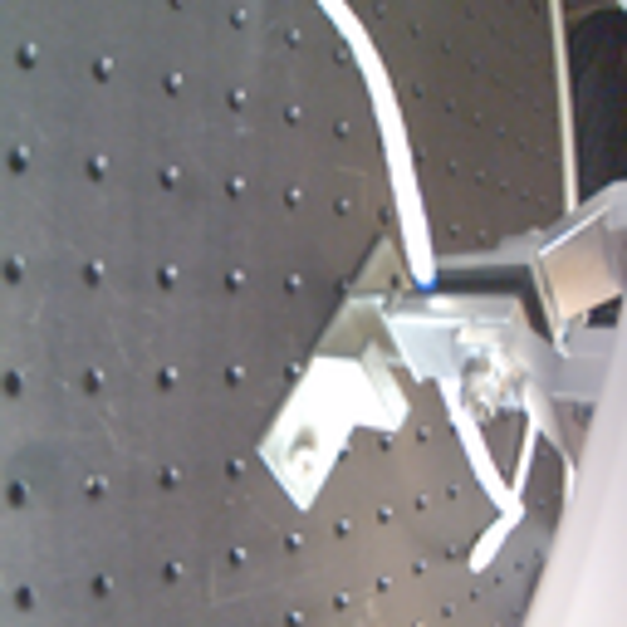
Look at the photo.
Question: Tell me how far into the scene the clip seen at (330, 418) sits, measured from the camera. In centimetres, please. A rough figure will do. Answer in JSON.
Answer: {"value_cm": 20}

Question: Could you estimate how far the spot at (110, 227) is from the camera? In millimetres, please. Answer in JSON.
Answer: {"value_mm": 152}

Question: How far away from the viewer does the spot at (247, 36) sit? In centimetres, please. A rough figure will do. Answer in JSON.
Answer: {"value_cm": 18}

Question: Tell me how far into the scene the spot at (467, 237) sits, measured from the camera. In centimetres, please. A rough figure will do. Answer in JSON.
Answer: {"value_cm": 26}

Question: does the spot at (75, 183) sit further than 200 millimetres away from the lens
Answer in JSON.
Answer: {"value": false}

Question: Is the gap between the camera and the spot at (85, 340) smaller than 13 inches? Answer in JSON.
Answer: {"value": true}

